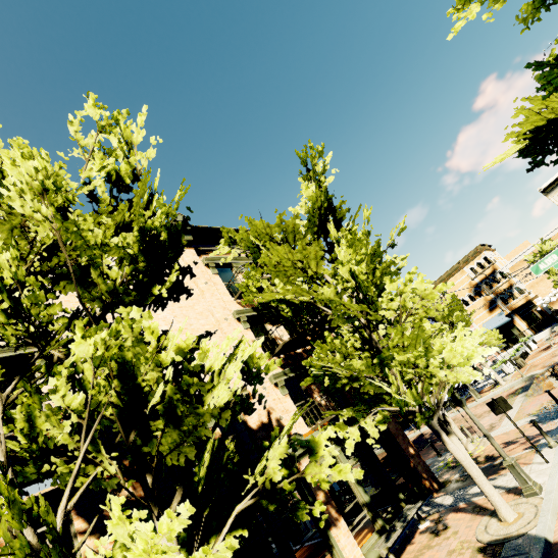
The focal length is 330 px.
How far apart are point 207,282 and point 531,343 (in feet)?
110

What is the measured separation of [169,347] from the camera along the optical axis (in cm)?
418

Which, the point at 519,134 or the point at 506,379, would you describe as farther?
the point at 506,379

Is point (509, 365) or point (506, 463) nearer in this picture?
point (506, 463)

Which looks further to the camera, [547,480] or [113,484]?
[547,480]

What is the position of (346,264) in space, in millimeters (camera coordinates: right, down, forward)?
(1640, -329, 8098)

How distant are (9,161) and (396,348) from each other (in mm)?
8121

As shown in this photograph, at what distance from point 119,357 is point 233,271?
11.6 metres

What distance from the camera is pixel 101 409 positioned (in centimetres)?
386

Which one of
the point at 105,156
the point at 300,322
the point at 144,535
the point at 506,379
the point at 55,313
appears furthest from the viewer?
the point at 506,379

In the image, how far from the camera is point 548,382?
18.3 m

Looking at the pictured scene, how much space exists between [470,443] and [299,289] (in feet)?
38.8

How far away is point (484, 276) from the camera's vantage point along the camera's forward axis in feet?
140

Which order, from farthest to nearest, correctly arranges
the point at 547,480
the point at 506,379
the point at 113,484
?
the point at 506,379 > the point at 547,480 > the point at 113,484

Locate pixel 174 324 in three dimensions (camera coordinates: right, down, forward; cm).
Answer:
(-368, 164, 1131)

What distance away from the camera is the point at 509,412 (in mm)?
17066

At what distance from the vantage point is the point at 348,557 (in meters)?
8.65

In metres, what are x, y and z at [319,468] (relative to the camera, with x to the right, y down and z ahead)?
(0.52, 2.45, 4.09)

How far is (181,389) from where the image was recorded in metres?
3.76

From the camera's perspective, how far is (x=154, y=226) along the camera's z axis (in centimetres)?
549

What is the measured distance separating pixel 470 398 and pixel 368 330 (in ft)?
80.2

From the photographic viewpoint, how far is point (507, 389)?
23.0 metres

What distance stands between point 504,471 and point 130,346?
491 inches
